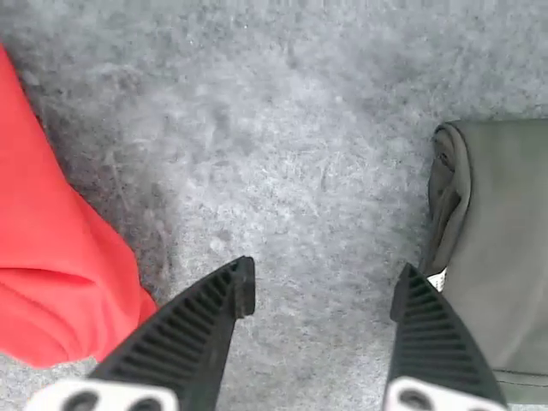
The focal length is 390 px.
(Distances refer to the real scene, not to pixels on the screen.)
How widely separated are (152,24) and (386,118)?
122mm

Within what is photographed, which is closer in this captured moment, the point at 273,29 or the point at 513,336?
the point at 273,29

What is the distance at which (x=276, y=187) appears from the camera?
21.2 cm

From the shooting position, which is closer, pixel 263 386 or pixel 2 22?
pixel 2 22

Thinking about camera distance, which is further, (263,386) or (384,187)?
(263,386)

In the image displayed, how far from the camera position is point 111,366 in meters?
0.079

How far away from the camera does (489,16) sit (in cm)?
18.1

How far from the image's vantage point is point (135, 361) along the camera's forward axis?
8.1 centimetres

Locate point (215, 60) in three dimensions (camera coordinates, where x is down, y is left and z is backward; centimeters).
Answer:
(-7.0, 3.2, -18.7)

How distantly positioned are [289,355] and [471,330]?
0.366ft

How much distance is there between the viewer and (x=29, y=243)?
0.521 ft

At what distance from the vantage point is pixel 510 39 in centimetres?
18.5

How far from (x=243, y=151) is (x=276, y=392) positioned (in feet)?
0.559

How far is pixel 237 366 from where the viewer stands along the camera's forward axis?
25.7 centimetres

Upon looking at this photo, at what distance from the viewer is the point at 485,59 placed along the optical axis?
0.188 meters

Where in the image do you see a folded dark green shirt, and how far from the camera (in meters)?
[501, 258], 0.196 meters

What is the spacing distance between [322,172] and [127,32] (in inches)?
4.60

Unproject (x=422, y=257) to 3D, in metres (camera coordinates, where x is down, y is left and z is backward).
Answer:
(0.030, -0.081, -0.224)
